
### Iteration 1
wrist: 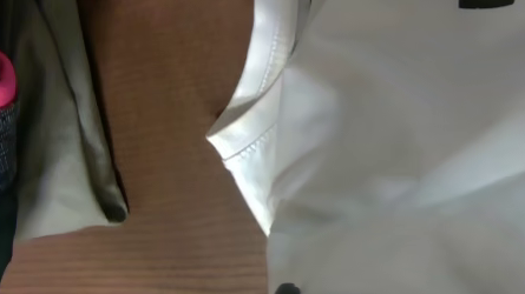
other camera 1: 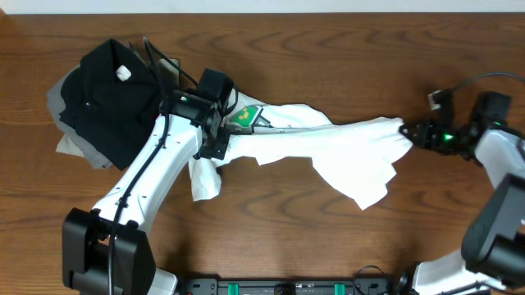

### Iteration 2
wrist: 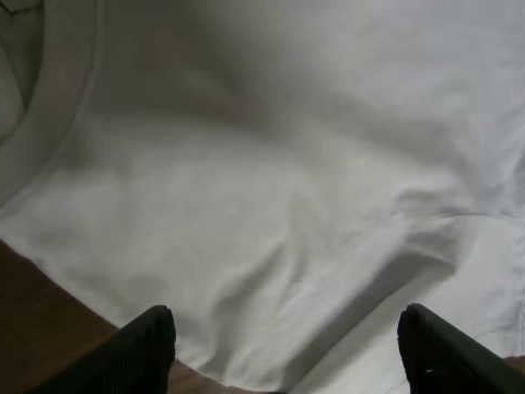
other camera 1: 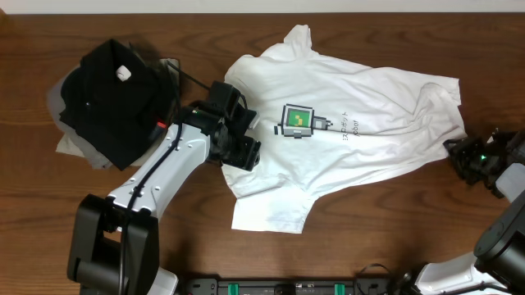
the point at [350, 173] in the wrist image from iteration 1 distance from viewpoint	174 mm.
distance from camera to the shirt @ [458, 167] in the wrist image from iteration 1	166 mm.
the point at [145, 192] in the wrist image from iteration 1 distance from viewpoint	236 mm.
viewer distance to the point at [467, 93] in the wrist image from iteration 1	160 mm.
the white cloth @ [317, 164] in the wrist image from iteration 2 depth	166 mm.
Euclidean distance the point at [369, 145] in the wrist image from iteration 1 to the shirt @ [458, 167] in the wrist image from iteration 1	42 mm.
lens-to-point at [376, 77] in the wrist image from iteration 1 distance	167 mm.
